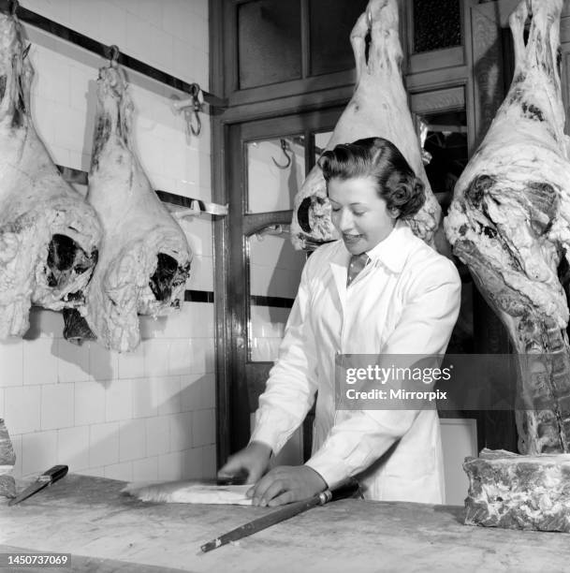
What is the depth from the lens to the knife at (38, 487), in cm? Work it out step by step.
Edge pixels: (8, 503), (68, 466)
Physical size across the line of sight: about 18.9 cm
Size in pixels = sqrt((68 - 8)^2 + (503 - 466)^2) = 70 px
Focal length: about 790 px
Distance from the camera = focal length * physical size / size in pixels = 790 * 18.9 / 70 = 213.3 cm
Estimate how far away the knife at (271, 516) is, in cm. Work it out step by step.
Edge pixels: (203, 545), (359, 486)
Physical size across the line of sight: about 34.6 cm
Size in pixels = sqrt((359 - 203)^2 + (545 - 486)^2) = 167 px
Distance from the camera = focal length * physical size / size in pixels = 790 * 34.6 / 167 = 163.7 cm
